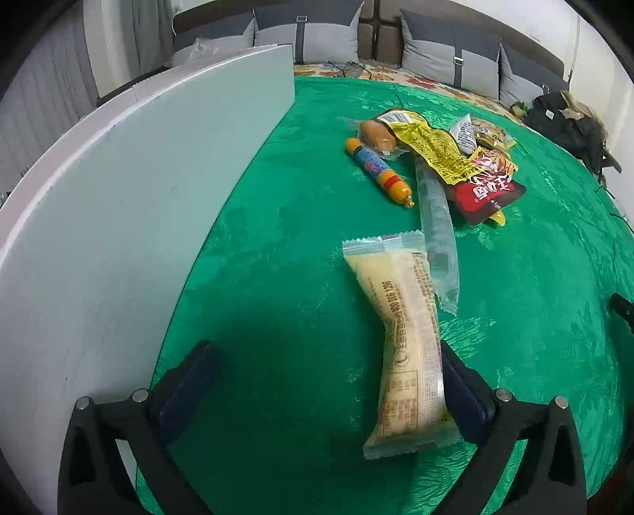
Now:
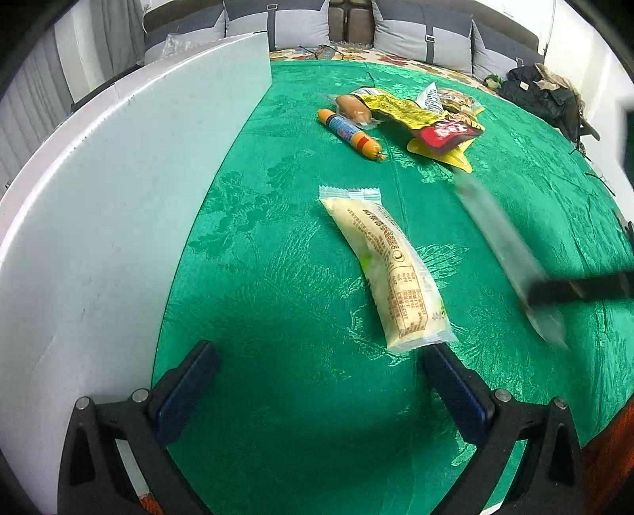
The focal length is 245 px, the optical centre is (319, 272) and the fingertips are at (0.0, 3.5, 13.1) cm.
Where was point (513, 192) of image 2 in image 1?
[544, 246]
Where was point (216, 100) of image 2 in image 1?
[232, 116]
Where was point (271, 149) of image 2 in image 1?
[286, 183]
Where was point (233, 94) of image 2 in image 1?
[251, 112]
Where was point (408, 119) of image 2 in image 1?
[443, 168]
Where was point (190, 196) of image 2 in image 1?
[194, 233]
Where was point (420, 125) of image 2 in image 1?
[456, 180]
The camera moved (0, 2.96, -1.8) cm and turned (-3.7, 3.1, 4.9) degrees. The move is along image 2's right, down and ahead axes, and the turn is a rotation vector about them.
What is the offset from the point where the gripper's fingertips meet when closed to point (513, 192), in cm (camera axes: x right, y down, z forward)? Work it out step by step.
Same point in image 1: (544, 246)
Lens distortion: too large to triangulate
Estimated depth ≈ 18.0 cm
Right of the camera ≈ 19.6 cm
Down from the camera ≈ -8.1 cm
Offset = (right, down, depth) - fingertips = (19.6, -8.1, 18.0) - (0.0, 3.5, 13.1) = (19.6, -11.6, 4.9) cm
Is that point where the fingertips would close? no
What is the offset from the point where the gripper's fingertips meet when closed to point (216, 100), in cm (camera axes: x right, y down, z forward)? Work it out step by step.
Same point in image 1: (232, 116)
Lens distortion: too large to triangulate
Estimated depth ≈ 15.2 cm
Right of the camera ≈ -8.6 cm
Down from the camera ≈ -14.3 cm
Offset = (right, down, depth) - fingertips = (-8.6, -14.3, 15.2) - (0.0, 3.5, 13.1) = (-8.6, -17.8, 2.1) cm
Is that point where the fingertips would close? no
